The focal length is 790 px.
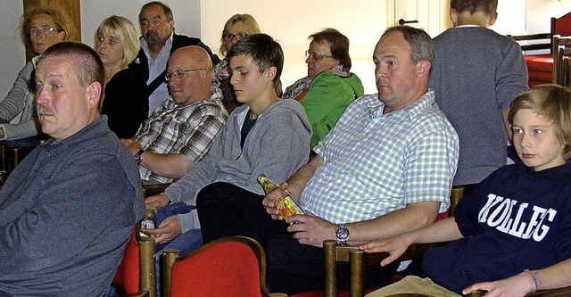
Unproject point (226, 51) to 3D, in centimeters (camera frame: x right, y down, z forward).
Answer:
(-37, -61, 495)

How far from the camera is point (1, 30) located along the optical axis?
6.16 meters

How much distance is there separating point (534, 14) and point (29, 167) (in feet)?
28.6

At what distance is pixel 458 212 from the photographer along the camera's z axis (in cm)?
233

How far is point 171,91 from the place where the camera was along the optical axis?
355cm

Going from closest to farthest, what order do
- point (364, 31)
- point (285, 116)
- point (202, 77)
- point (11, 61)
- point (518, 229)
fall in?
1. point (518, 229)
2. point (285, 116)
3. point (202, 77)
4. point (11, 61)
5. point (364, 31)

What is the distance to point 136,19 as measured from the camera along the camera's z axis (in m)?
5.90

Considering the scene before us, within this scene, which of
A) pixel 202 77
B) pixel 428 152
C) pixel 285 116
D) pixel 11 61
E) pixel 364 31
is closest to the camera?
pixel 428 152

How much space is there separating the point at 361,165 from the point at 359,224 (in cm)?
23

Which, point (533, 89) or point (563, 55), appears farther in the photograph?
point (563, 55)

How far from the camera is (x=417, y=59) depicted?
8.66 ft

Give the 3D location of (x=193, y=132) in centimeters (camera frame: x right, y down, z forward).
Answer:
(-40, -7, 344)

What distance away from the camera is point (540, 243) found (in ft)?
6.63

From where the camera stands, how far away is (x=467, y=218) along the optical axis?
7.54ft

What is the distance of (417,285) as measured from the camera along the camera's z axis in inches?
87.3

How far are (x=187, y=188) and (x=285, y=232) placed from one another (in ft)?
2.49

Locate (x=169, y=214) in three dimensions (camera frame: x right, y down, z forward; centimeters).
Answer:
(-44, 25, 298)

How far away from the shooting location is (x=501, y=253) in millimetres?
2080

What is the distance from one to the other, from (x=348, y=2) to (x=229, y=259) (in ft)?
21.6

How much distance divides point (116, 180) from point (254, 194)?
684 millimetres

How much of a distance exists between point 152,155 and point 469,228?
1600 mm

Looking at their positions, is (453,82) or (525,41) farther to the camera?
(525,41)

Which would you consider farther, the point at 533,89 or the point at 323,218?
the point at 323,218
